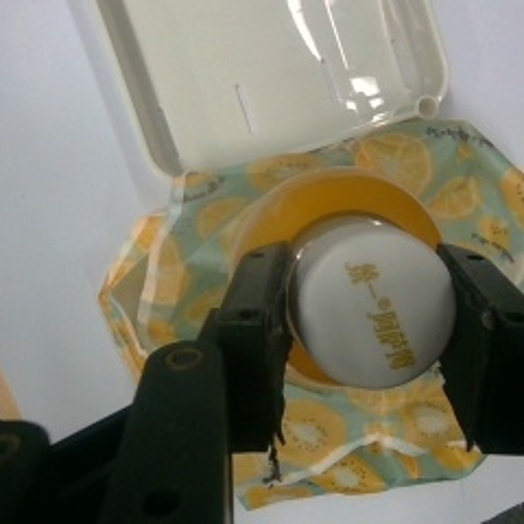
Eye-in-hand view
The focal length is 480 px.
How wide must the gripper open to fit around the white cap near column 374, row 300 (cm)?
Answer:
Approximately 3.1cm
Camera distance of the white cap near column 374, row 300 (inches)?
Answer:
Approximately 3.6in
